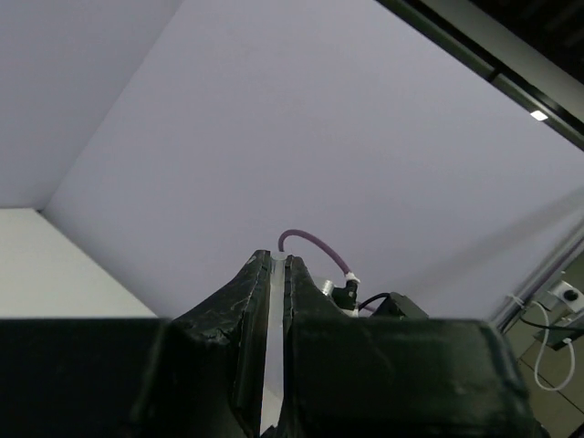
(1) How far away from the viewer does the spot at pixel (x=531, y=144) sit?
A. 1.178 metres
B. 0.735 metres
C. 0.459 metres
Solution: B. 0.735 metres
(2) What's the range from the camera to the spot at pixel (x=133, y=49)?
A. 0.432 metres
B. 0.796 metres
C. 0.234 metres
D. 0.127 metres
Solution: B. 0.796 metres
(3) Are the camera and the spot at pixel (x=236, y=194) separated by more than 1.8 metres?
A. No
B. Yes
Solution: A. No
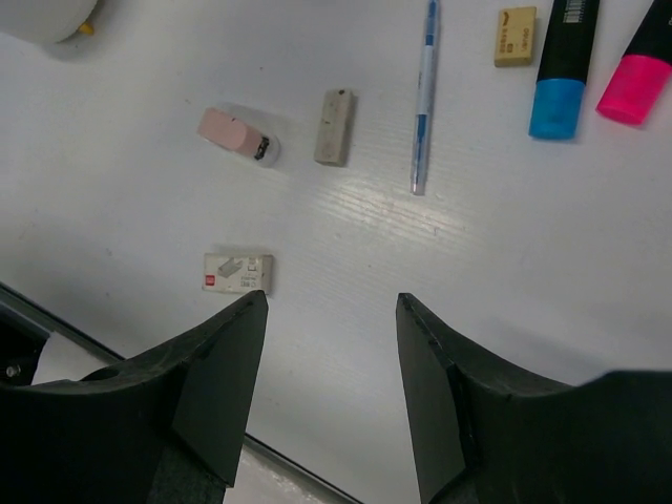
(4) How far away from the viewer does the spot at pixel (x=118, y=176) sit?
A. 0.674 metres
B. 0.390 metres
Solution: B. 0.390 metres
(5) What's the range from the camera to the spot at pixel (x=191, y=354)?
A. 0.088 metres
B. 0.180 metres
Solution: A. 0.088 metres
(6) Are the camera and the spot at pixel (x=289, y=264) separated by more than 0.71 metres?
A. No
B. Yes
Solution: A. No
